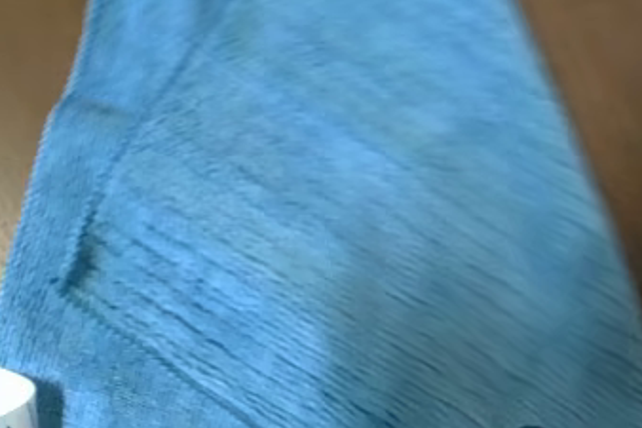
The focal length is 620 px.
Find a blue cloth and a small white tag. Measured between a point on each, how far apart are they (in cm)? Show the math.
Blue cloth: pixel (316, 295), depth ≈ 20.8 cm
Small white tag: pixel (8, 390), depth ≈ 20.3 cm
Gap across the image ≈ 10.7 cm
Depth gap = 20.8 - 20.3 = 0.5 cm
Total distance = √(gap across the image² + depth gap²) = √(10.7² + 0.5²) = 10.7 cm
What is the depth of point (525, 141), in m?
0.213
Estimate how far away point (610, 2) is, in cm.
21.7
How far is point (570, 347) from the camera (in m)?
0.208
